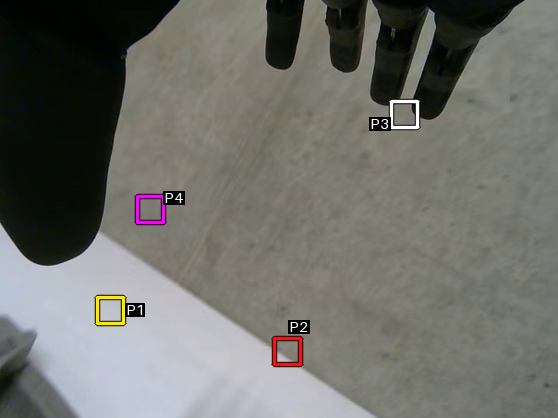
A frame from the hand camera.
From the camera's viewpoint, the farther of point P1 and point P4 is point P4.
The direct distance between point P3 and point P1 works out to 58.2cm.
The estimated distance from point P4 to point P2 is 40.2cm.
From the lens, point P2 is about 69.7cm away.
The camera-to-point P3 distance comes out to 64.3cm.
